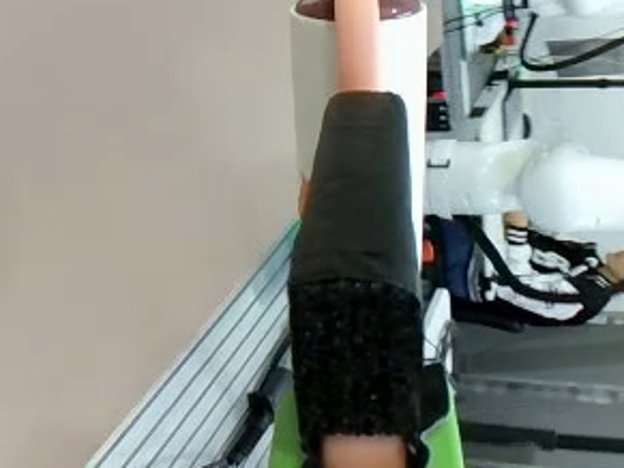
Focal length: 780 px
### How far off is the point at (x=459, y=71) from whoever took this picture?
That's 223.2cm.

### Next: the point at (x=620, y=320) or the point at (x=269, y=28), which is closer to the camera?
That would be the point at (x=269, y=28).

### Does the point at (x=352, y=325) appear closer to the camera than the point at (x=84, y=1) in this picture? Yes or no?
Yes

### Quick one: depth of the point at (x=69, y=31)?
Its depth is about 39.6cm.

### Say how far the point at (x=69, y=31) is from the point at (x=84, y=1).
I'd say 2.1cm.

